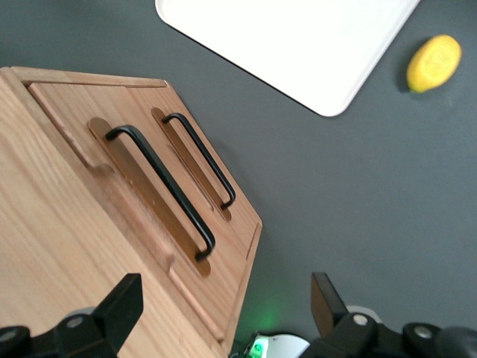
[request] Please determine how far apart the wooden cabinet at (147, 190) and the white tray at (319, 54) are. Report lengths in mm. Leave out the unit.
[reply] 363
